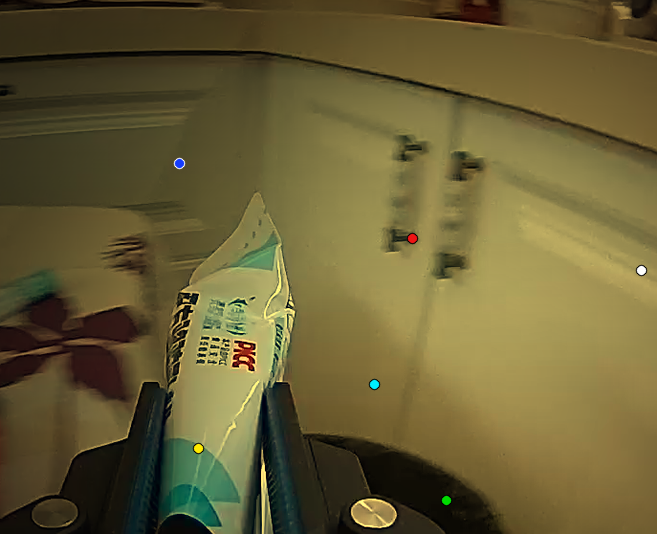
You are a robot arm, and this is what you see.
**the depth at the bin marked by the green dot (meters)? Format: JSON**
{"answer_m": 0.467}

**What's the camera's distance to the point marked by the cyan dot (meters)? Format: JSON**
{"answer_m": 0.697}

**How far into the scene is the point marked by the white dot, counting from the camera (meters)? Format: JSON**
{"answer_m": 0.382}

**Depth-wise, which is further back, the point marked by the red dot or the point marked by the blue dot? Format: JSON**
{"answer": "point marked by the blue dot"}

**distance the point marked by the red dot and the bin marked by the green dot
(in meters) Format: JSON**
{"answer_m": 0.262}

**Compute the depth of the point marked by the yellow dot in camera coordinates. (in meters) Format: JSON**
{"answer_m": 0.094}

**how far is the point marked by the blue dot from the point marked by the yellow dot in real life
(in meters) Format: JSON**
{"answer_m": 0.768}

